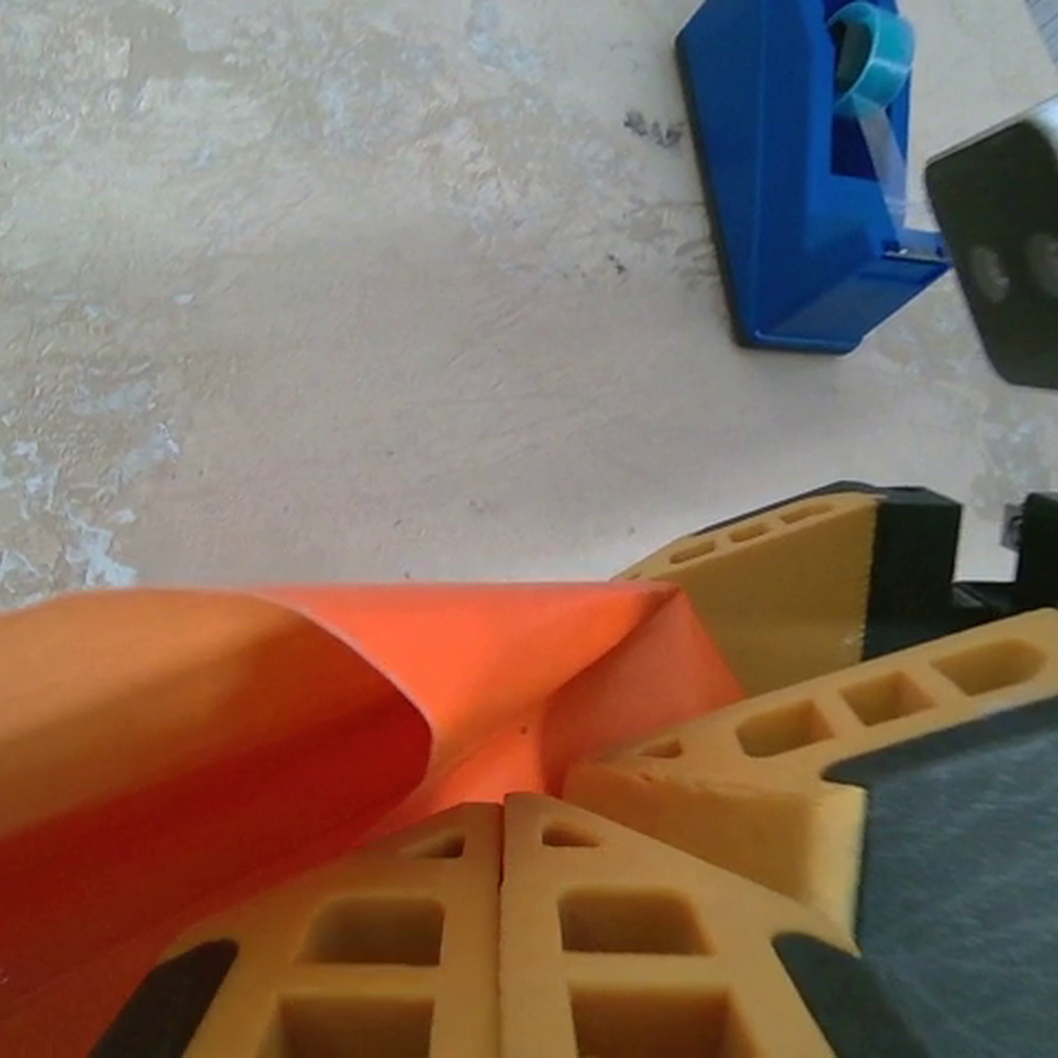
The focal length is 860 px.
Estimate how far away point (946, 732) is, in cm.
8.4
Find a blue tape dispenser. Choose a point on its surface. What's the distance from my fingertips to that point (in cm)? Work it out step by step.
Where the fingertips would meet: at (501, 837), depth ≈ 9.4 cm
Blue tape dispenser: at (794, 82), depth ≈ 31.8 cm
Ahead = object depth - fingertip depth = 31.8 - 9.4 = 22.4 cm
Right of the fingertips ≈ 11.1 cm
Down from the fingertips ≈ -19.9 cm
Distance = √(ahead² + right² + down²) = √(22.4² + 11.1² + (-19.9)²) = 32.0 cm
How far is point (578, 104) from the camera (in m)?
0.350
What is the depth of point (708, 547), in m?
0.176
